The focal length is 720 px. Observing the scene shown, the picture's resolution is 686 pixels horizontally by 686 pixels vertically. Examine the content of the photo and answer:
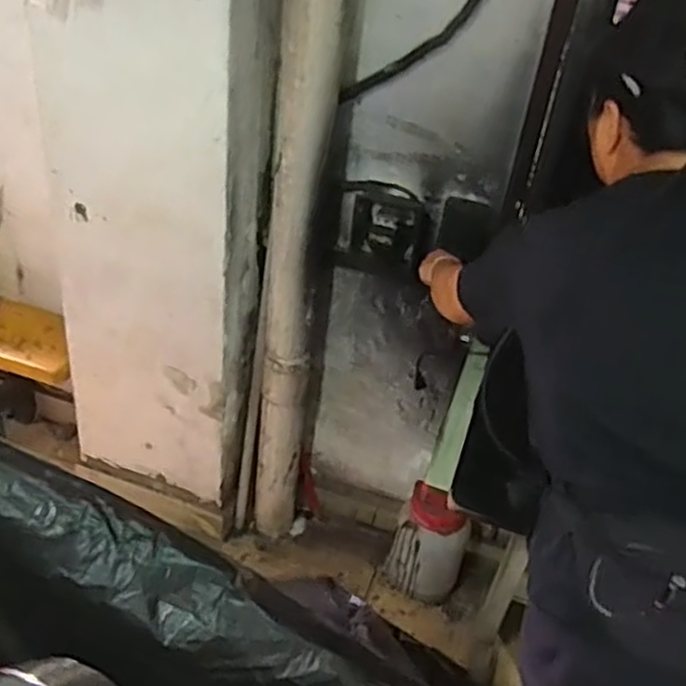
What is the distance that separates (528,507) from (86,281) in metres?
1.129

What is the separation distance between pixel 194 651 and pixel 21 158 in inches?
61.86

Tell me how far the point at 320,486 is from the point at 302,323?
23.61 inches

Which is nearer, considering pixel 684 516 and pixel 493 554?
pixel 684 516

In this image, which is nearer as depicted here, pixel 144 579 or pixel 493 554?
pixel 144 579

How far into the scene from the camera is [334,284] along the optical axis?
1.636 metres

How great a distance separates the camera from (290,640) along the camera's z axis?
753 millimetres

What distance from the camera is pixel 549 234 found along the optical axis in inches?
34.72

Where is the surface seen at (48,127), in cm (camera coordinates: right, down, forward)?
(-61.4, -45.1, 150.6)

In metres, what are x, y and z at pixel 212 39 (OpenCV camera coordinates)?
(-0.224, -0.519, 1.233)

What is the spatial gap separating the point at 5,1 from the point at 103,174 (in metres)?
0.517

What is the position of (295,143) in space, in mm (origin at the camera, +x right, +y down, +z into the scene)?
(-88, -373, 1344)

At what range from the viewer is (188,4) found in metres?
1.223

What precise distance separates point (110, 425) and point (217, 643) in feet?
4.150

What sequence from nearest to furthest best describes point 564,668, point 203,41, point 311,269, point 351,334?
point 564,668, point 203,41, point 311,269, point 351,334

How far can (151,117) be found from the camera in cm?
138.5

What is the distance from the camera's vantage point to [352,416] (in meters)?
1.868

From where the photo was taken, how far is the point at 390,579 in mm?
1829

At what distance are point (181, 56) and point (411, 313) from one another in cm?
70.4

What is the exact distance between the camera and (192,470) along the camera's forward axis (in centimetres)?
184.9

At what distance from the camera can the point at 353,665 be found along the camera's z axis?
2.634ft

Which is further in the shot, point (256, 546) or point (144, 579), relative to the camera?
point (256, 546)

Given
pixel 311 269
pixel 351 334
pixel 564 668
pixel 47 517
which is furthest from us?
pixel 351 334
